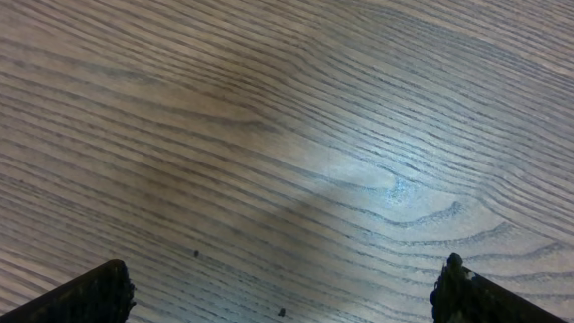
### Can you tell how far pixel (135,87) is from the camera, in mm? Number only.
183

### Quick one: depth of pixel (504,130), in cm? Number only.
18.2

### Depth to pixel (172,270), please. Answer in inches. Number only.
7.2

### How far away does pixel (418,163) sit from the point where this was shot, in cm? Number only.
18.2

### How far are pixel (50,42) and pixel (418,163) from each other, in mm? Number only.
219

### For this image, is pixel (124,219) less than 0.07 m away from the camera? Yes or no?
no

